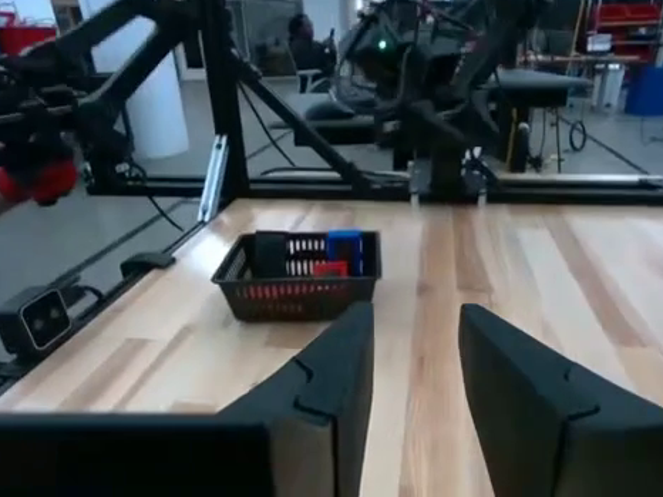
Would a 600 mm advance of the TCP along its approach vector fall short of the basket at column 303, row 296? No
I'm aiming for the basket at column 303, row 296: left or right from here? Left
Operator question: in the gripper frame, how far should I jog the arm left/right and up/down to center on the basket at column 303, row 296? Left: 76 mm / down: 141 mm
